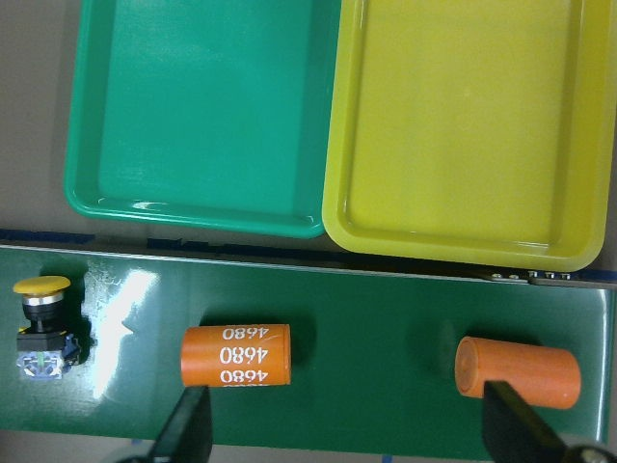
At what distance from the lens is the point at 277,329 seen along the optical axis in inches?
13.73

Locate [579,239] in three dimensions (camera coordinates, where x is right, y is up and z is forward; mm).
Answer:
(250, -8, 416)

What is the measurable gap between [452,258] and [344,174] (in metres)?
0.125

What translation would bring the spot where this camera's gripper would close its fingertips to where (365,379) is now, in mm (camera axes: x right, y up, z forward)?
(34, -65, 210)

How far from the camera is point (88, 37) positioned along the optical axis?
40.4 centimetres

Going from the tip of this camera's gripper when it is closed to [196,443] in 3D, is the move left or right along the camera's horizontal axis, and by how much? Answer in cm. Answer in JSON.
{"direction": "left", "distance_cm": 4.4}

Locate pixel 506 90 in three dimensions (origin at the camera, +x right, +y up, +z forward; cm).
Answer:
(18.9, 13.6, 43.2)

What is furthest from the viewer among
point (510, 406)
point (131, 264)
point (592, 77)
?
point (592, 77)

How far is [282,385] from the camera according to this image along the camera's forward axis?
372 mm

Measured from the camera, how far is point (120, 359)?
1.213ft

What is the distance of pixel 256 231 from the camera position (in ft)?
1.340

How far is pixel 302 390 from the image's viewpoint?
37.1 cm

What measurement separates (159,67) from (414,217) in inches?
11.14

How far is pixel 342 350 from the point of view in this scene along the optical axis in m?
0.370

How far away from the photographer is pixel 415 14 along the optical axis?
43.0 cm

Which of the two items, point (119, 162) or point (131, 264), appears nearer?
point (131, 264)

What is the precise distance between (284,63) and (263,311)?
235mm

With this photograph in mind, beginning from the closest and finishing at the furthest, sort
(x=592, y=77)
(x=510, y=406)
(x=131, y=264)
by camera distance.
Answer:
(x=510, y=406)
(x=131, y=264)
(x=592, y=77)

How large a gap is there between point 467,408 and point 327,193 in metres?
0.217

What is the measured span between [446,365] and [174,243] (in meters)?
0.271

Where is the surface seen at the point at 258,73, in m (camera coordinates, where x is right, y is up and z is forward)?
(-0.050, 0.151, 0.429)

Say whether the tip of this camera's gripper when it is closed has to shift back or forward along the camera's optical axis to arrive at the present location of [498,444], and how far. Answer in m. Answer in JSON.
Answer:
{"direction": "back", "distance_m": 0.028}

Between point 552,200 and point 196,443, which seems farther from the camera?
point 552,200

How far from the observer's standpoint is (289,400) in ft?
1.218

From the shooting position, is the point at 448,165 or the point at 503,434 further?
the point at 448,165

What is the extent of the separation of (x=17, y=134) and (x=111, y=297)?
0.651 ft

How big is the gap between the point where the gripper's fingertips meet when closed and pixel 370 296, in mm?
212
